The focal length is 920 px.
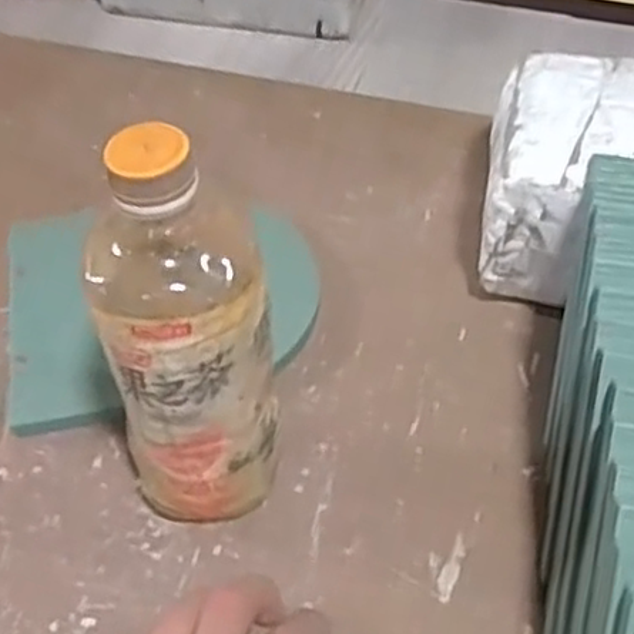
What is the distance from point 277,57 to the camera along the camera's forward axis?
684 millimetres

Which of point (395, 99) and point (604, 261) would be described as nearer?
point (604, 261)

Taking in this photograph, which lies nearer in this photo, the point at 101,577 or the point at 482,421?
the point at 101,577

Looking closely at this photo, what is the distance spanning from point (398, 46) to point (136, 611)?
1.473 ft

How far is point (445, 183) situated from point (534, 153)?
138 millimetres

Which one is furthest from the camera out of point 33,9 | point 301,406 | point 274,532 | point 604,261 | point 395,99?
point 33,9

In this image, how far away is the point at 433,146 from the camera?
61.3 centimetres

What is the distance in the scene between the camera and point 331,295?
0.525 m

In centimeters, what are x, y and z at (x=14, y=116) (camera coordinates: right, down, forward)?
(-21.1, -14.0, 63.3)

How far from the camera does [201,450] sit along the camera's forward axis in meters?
0.391

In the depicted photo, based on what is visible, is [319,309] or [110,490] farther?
[319,309]

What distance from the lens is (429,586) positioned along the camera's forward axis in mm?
424

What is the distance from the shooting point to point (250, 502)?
42.3cm

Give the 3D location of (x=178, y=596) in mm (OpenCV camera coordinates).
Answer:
(-63, 127, 423)

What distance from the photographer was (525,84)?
493 mm

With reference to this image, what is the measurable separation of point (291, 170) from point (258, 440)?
0.241 meters

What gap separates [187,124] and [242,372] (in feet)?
1.012

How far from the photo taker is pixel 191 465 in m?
0.396

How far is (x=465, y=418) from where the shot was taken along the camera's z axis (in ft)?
1.572

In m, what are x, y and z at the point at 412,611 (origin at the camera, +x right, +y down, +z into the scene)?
(0.042, 0.131, 0.418)

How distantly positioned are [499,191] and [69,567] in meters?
0.275

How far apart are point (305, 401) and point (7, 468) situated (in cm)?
15.5

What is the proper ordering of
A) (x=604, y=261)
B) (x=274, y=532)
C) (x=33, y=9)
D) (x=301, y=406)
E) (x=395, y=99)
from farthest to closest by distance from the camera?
(x=33, y=9)
(x=395, y=99)
(x=301, y=406)
(x=274, y=532)
(x=604, y=261)
